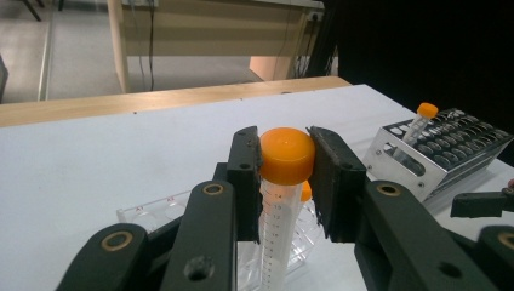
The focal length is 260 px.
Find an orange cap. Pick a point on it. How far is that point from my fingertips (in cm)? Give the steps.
Where the fingertips would meet: pixel (280, 150), depth ≈ 11.2 cm
Orange cap: pixel (286, 142), depth ≈ 9.9 cm
Forward = object depth − fingertip depth = 9.9 − 11.2 = -1.3 cm
Right of the fingertips ≈ 0.1 cm
Down from the fingertips ≈ -0.3 cm
Distance = √(forward² + right² + down²) = √((-1.3)² + 0.1² + (-0.3)²) = 1.3 cm
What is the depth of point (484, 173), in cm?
46.8
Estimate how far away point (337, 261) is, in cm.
27.9
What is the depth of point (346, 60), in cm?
158.0
